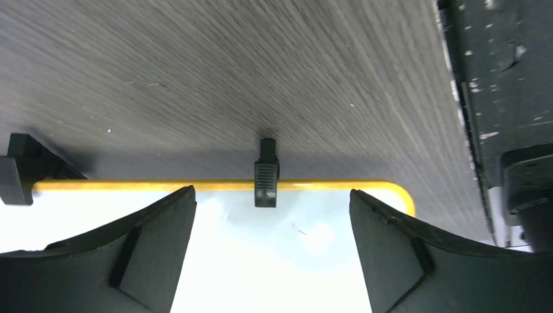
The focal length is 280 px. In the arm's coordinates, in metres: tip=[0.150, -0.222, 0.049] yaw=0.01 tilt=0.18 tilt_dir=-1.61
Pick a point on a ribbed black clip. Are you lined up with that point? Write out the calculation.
Ribbed black clip: at (267, 167)
Where the gripper would land: (272, 151)
Error right in the image ≈ -0.002 m
Error up in the image ≈ -0.006 m
Image right, in the arm's axes = (cos(yaw), sin(yaw)) = (cos(0.01), sin(0.01)) = (1.000, 0.010)
Image up, in the arm's axes = (-sin(yaw), cos(yaw)) = (-0.010, 1.000)
Move = error right × image right + error up × image up = -0.002 × (1.000, 0.010) + (-0.006) × (-0.010, 1.000) = (-0.002, -0.006) m
Goal = tip + move = (0.150, -0.222) + (-0.002, -0.006) = (0.148, -0.228) m
Length of the move = √((-0.002)² + (-0.006)²) = 0.006 m
Lined up (within 0.02 m)? 0.006 < 0.02, so yes
